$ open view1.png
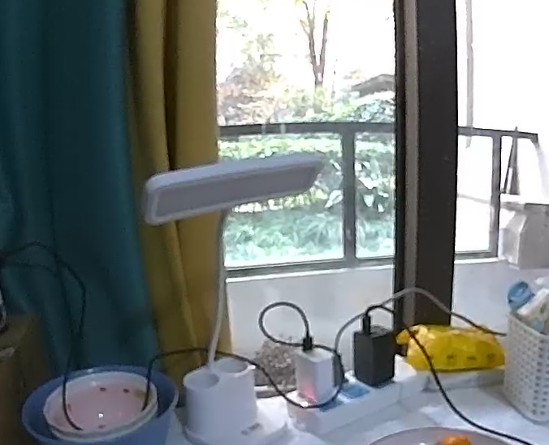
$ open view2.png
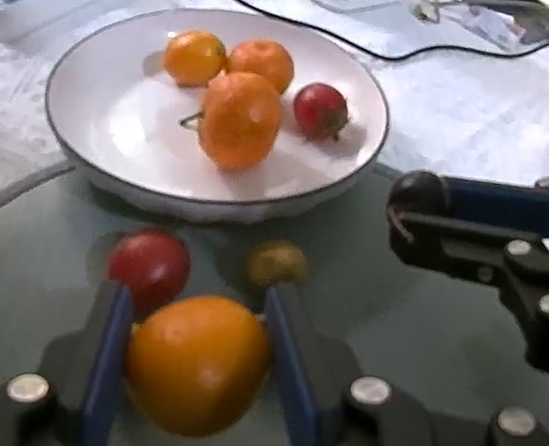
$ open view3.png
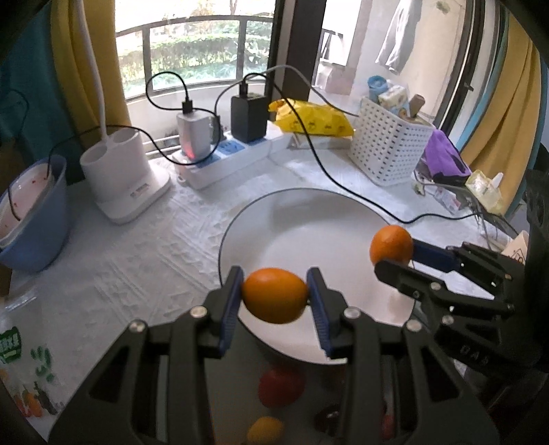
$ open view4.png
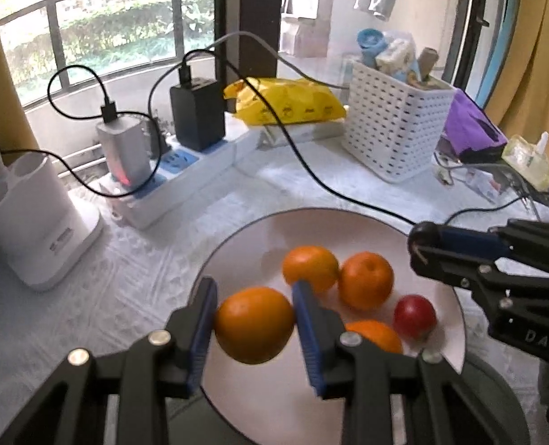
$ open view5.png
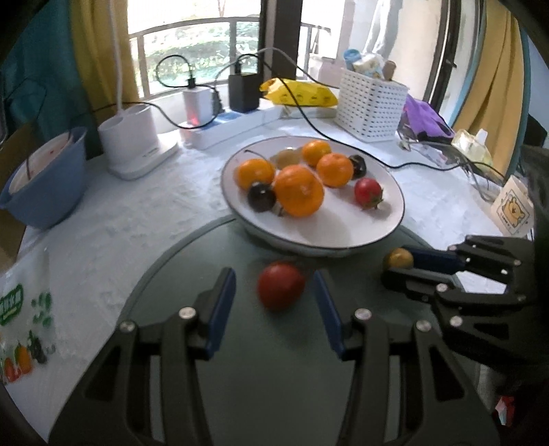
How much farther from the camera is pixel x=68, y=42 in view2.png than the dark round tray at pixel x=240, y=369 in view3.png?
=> 17.8 cm.
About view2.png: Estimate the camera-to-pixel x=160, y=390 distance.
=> 9.9 cm.
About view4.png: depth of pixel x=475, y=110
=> 40.1 cm.
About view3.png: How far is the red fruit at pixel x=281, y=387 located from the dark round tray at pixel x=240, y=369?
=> 4.0 cm.
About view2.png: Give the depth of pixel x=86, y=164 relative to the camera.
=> 19.1 cm.
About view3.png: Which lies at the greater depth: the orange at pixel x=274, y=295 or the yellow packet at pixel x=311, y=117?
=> The yellow packet.
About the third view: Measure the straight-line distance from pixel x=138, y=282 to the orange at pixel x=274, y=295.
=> 14.2 cm.
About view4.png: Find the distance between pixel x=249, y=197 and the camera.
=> 26.0 cm.
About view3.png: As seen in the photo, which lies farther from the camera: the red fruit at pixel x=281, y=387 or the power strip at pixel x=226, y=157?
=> The power strip.
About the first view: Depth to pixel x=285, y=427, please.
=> 54.2 cm.
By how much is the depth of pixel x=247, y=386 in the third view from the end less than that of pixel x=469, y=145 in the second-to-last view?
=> 20.0 cm.
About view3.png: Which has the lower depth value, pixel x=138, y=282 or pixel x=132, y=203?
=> Pixel x=138, y=282.
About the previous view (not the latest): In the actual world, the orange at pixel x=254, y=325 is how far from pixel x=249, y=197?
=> 17.4 cm.
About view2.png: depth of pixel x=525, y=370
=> 20.1 cm.
